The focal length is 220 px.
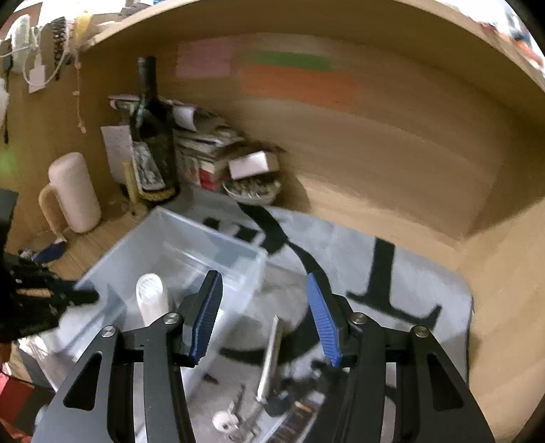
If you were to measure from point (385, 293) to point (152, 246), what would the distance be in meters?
0.352

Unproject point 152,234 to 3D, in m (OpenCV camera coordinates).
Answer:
(-0.165, 0.017, 0.270)

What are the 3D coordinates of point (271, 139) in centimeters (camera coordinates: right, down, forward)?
(0.0, -16.2, 41.2)

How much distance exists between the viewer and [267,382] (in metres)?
0.179

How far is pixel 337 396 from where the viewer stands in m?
0.177

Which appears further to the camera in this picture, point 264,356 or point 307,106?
point 307,106

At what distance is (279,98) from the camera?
35.8 cm

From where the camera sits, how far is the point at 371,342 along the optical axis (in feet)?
0.203

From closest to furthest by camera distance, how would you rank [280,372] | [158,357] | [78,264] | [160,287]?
1. [158,357]
2. [280,372]
3. [160,287]
4. [78,264]

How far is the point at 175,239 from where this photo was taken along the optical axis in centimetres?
29.2

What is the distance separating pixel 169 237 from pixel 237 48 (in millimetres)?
368

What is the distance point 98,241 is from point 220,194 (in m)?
0.260

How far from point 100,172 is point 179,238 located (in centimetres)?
30.3

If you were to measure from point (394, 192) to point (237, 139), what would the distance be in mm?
313

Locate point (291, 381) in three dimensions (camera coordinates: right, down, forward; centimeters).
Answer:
(2.3, 17.4, 19.2)

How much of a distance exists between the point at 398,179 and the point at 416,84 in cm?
17.9

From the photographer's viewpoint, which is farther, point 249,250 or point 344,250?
point 344,250

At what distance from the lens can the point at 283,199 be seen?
47.3 cm

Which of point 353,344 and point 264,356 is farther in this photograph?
point 264,356

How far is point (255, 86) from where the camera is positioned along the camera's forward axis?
1.178 feet

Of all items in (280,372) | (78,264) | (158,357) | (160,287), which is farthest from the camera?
(78,264)

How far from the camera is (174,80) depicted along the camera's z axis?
1.315 ft

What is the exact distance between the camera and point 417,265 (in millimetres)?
324
